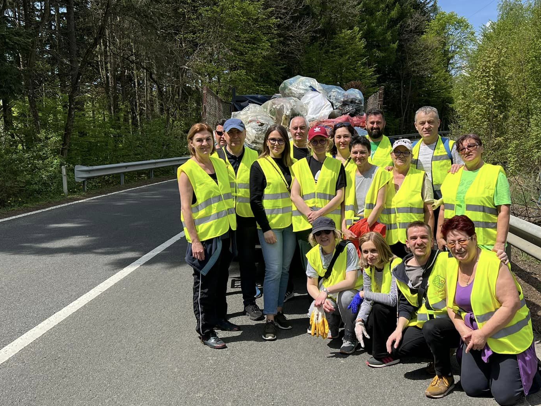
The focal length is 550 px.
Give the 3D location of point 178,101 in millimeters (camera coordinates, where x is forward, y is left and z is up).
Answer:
(29127, 4739, 5335)

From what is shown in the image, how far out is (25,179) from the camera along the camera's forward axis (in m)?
13.8

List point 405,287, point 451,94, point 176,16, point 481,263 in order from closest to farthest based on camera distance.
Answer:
point 481,263 → point 405,287 → point 176,16 → point 451,94

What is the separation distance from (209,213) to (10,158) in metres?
11.0

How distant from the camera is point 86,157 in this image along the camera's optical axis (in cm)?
1904

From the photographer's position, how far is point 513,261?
23.3 feet

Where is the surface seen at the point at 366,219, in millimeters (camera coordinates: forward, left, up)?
(4804, -857, -146)

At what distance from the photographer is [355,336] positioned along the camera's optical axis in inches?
174

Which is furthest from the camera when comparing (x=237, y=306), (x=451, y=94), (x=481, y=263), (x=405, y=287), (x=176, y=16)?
(x=451, y=94)

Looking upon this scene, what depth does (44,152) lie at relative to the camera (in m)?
15.5

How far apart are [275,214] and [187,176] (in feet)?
2.94

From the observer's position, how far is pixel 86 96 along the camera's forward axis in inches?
817

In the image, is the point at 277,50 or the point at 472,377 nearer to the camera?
the point at 472,377

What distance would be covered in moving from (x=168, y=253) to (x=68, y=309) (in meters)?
2.43

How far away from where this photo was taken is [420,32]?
51.3 metres

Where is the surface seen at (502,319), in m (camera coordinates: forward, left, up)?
(3.38, -1.48, -0.74)

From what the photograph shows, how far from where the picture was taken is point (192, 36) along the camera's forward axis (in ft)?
88.8

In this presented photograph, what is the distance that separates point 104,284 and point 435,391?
396 centimetres

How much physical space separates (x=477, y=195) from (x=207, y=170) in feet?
7.60

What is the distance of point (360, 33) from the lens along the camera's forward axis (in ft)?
130

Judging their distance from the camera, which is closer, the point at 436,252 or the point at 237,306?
the point at 436,252

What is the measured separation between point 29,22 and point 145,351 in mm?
23974

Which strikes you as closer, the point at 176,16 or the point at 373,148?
the point at 373,148
